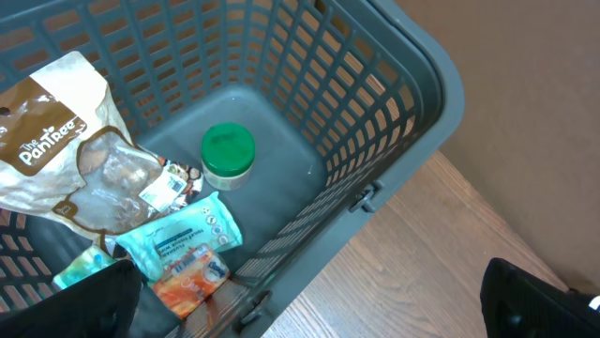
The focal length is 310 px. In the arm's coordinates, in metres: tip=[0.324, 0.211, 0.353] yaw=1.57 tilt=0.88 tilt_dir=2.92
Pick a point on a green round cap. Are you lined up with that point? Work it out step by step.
Green round cap: at (228, 150)
Going straight down, the gripper lands at: (256, 286)
Gap right in the picture: about -0.025 m
Gap up in the picture: about 0.159 m
Picture right, in the arm's axes = (cos(yaw), sin(yaw)) = (cos(1.57), sin(1.57)) = (0.001, 1.000)
Picture up, in the arm's axes = (-sin(yaw), cos(yaw)) = (-1.000, 0.001)
Move = gap right * picture right + gap up * picture up = -0.025 * (0.001, 1.000) + 0.159 * (-1.000, 0.001) = (-0.159, -0.025) m
New position = tip + move = (0.324, 0.211) + (-0.159, -0.025) = (0.165, 0.186) m
Distance to move = sqrt((-0.159)^2 + (-0.025)^2) = 0.161 m
Lined up (within 0.02 m)? 0.161 >= 0.02, so no
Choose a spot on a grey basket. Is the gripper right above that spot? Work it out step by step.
Grey basket: at (325, 73)
Going straight down, the gripper lands at: (256, 286)
Gap right in the picture: about 0.085 m
Gap up in the picture: about 0.258 m
Picture right, in the arm's axes = (cos(yaw), sin(yaw)) = (cos(1.57), sin(1.57)) = (0.001, 1.000)
Picture up, in the arm's axes = (-sin(yaw), cos(yaw)) = (-1.000, 0.001)
Move = gap right * picture right + gap up * picture up = 0.085 * (0.001, 1.000) + 0.258 * (-1.000, 0.001) = (-0.258, 0.085) m
New position = tip + move = (0.324, 0.211) + (-0.258, 0.085) = (0.066, 0.296) m
Distance to move = sqrt((-0.258)^2 + 0.085^2) = 0.272 m
Lined up (within 0.02 m)? 0.272 >= 0.02, so no
